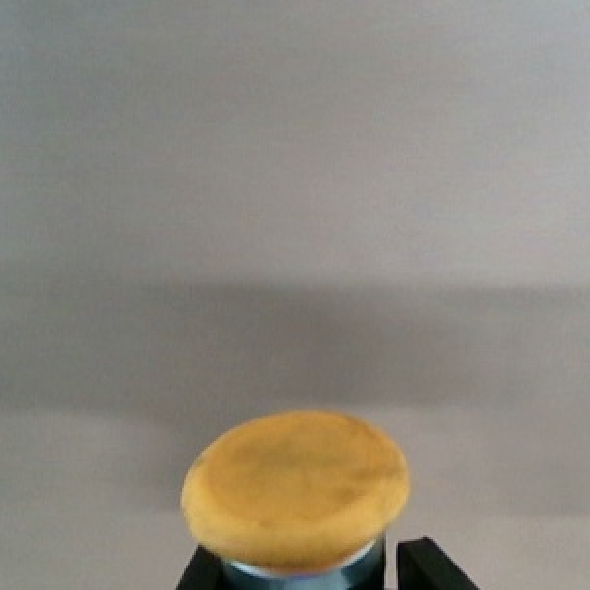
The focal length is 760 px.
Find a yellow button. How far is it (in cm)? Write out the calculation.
Pixel: (291, 491)
Endpoints: (183, 491), (406, 491)
Size in pixels = 406 - 183 = 223 px
True size ≈ 3.6 cm
Distance from the camera = focal length × true size / size in pixels = 760 × 3.6 / 223 = 12.3 cm
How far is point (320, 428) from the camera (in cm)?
13.3
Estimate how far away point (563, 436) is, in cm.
22.6
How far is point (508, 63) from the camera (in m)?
0.175
